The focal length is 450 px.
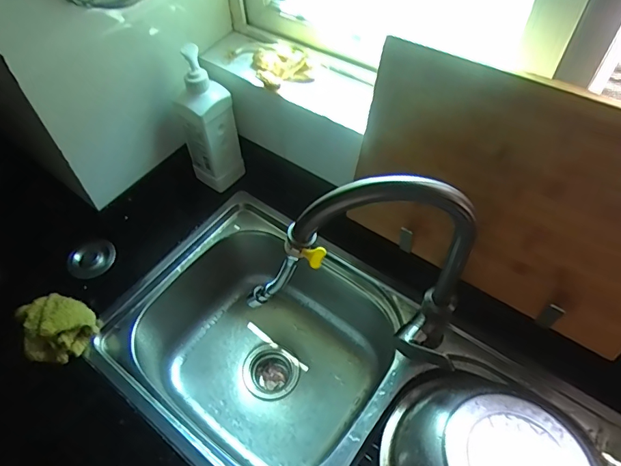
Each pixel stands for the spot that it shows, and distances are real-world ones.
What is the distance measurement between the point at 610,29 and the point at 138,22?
68.7cm

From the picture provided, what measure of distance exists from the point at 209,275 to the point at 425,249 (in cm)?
40.7

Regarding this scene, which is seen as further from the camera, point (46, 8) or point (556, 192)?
point (46, 8)

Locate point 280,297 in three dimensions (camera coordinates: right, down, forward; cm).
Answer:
(-6.6, 13.9, 97.9)

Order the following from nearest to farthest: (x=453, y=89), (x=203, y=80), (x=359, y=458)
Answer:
(x=453, y=89) < (x=359, y=458) < (x=203, y=80)

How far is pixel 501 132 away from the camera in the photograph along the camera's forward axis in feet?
1.715

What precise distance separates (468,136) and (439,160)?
0.049m

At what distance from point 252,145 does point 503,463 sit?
0.650m

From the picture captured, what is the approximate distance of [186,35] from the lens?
2.858 ft

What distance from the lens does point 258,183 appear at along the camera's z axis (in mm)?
936

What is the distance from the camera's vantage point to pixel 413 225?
659 millimetres

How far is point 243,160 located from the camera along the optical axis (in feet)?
2.946

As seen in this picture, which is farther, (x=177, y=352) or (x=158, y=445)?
(x=177, y=352)

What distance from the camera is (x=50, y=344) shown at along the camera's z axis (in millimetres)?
705

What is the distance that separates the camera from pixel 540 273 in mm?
583

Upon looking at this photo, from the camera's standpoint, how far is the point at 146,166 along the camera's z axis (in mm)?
851

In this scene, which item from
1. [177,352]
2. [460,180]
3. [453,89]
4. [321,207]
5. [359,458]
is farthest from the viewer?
[177,352]

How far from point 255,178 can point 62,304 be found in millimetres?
427

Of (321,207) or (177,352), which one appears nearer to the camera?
(321,207)

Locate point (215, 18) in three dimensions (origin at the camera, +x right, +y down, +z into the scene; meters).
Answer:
(-0.191, -0.432, 0.903)

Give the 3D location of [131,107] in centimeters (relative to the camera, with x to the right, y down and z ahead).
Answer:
(-32.2, -22.5, 79.9)

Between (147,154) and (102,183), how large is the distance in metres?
0.106

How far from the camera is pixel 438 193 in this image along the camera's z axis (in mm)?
466
